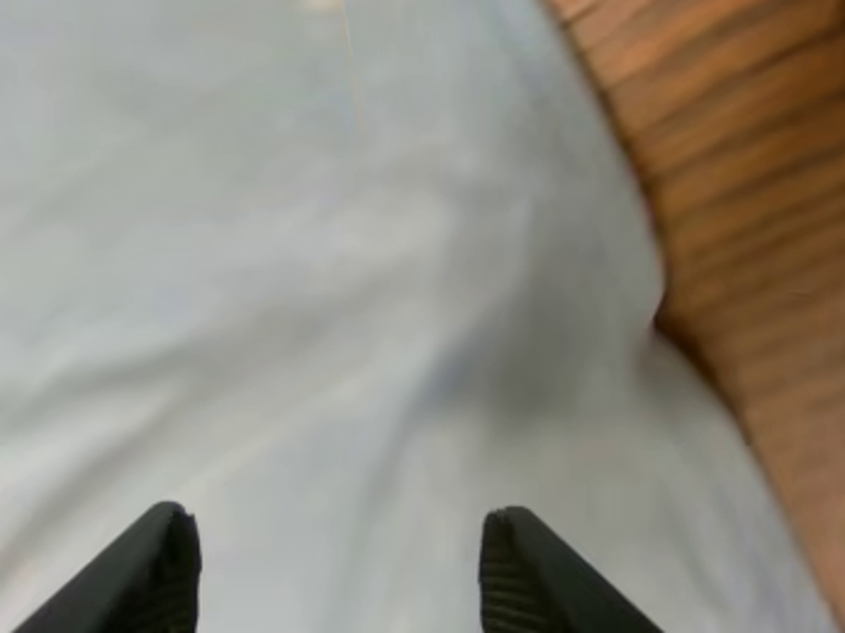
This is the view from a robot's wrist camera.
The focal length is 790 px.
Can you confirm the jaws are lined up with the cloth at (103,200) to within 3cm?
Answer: No
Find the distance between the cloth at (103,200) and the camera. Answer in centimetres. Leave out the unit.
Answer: 20.1
